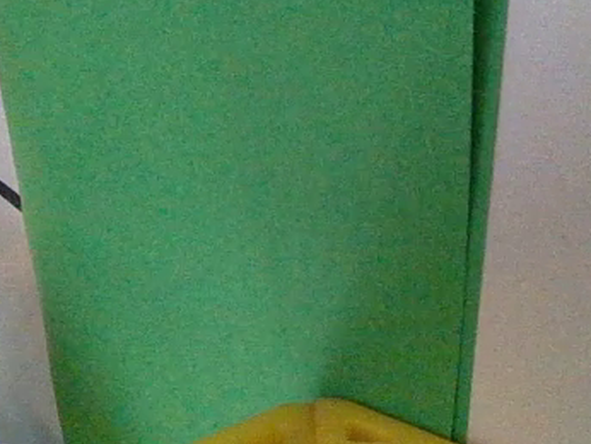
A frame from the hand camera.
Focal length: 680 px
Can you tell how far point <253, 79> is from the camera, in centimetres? Approximately 8.4 centimetres.
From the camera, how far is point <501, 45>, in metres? 0.061 metres.
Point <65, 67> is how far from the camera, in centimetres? 11.7 centimetres.
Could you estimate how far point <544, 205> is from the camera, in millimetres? It's 62 millimetres away.
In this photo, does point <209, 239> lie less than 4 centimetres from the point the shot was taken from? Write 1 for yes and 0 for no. 0
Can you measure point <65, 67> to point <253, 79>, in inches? I get 1.9 inches.
